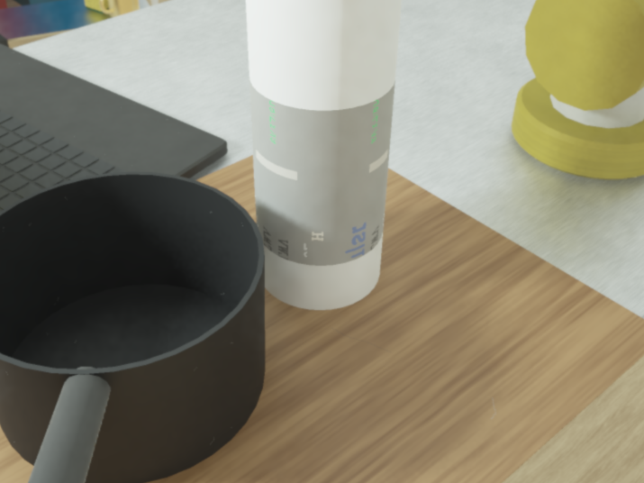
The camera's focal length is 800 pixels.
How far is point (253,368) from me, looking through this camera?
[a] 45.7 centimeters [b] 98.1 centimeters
a
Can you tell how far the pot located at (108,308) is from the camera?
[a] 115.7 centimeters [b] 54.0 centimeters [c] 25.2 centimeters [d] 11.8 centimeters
b
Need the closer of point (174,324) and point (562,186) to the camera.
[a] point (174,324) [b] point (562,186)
a
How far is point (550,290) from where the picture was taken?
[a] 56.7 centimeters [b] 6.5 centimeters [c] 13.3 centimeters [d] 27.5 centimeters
a
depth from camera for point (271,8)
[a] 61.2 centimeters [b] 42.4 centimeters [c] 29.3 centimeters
b
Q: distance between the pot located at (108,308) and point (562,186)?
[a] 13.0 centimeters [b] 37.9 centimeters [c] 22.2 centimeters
b
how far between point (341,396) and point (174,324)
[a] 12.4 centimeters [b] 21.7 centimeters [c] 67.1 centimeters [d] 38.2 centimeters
a
